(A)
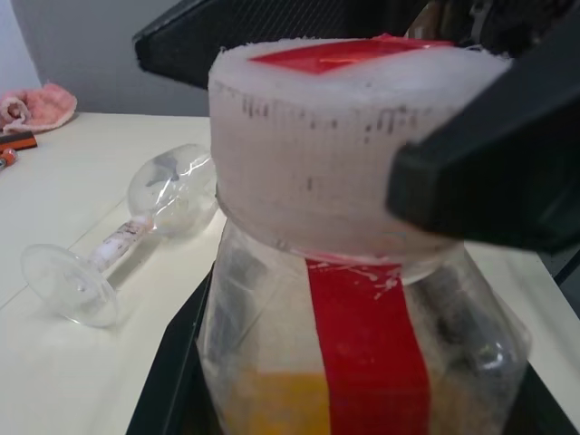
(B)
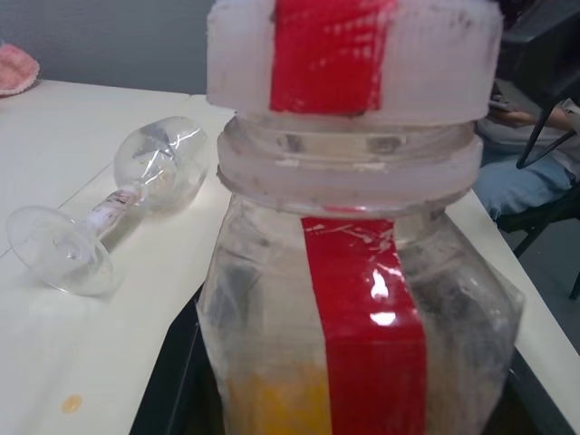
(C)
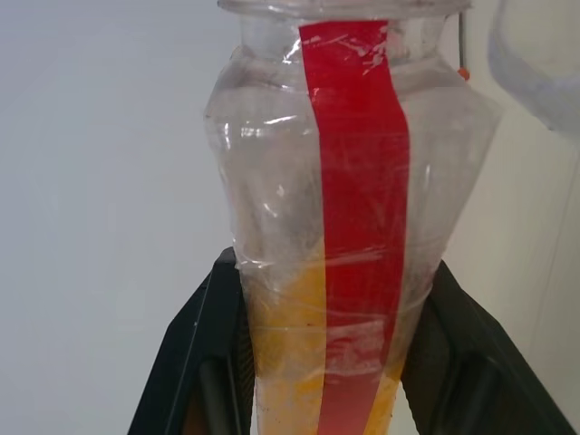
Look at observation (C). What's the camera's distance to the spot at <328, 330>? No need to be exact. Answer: Somewhere near 7 centimetres.
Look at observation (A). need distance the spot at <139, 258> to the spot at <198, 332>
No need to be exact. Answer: Best guess: 27 centimetres.
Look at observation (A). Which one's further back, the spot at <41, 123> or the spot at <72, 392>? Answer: The spot at <41, 123>.
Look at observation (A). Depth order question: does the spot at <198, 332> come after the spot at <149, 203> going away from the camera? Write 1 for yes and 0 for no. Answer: 0
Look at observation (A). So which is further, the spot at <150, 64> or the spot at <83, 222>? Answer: Looks like the spot at <83, 222>.
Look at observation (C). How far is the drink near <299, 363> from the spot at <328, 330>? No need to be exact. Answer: Just about 1 centimetre.
